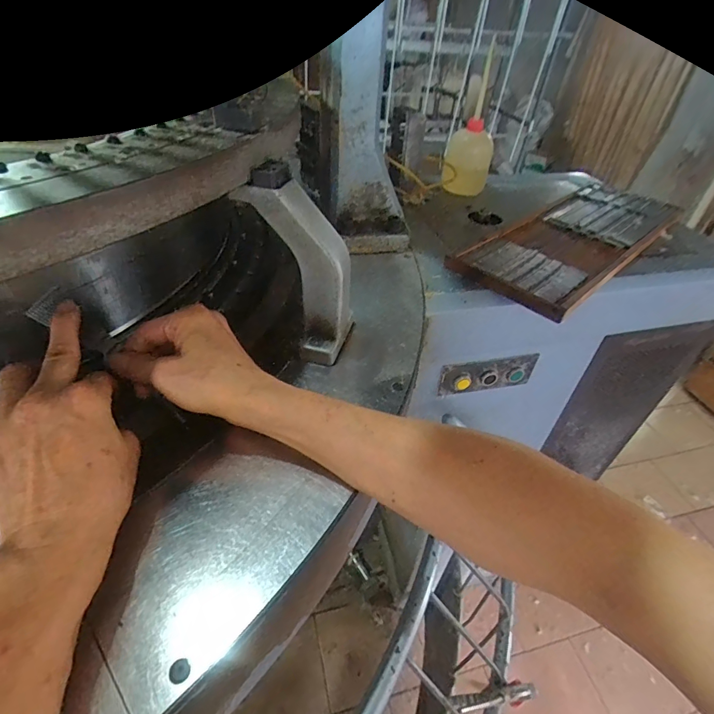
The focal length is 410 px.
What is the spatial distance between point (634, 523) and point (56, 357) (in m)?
0.38

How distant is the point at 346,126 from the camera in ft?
1.72

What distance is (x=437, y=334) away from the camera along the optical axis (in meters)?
0.57

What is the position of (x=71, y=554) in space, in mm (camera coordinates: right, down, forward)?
(-151, 104, 218)

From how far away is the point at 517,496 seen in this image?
0.838ft

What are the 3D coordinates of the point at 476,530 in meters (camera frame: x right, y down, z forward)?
(0.077, 0.111, 0.264)

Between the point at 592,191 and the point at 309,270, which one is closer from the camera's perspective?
the point at 309,270

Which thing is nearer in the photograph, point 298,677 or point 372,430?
point 372,430

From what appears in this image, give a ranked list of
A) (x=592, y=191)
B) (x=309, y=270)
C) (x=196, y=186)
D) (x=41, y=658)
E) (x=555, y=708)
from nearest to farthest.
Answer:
(x=41, y=658) → (x=196, y=186) → (x=309, y=270) → (x=592, y=191) → (x=555, y=708)

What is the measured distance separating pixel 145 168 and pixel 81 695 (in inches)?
11.31

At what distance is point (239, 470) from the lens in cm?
31.5

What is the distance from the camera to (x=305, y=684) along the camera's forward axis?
1.18 meters

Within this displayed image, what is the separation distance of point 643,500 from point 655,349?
133.8 centimetres

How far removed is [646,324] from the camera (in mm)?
824

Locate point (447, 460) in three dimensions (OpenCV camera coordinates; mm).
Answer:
(60, 68, 272)

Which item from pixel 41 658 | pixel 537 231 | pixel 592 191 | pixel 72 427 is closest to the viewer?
pixel 41 658

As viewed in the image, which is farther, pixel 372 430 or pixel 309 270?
pixel 309 270

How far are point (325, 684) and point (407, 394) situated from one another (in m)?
1.22

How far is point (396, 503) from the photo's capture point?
289 mm

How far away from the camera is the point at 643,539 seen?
0.24 metres

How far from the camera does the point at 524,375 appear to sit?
0.68 metres

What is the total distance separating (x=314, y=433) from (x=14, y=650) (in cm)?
18.1

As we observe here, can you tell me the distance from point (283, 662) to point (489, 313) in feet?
4.01
